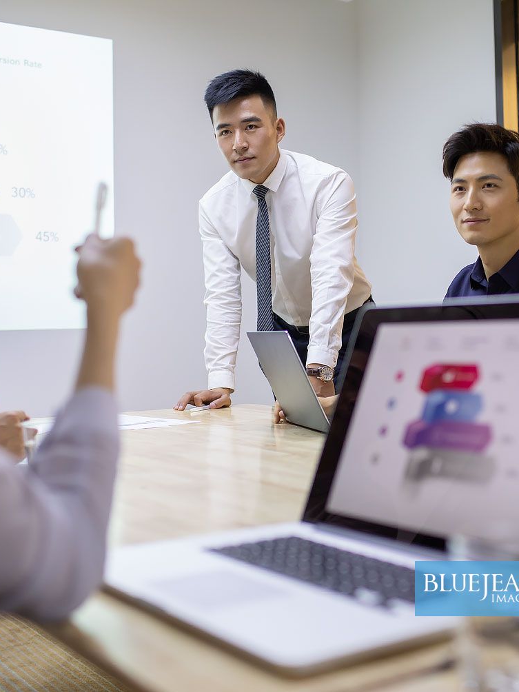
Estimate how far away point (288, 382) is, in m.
1.87
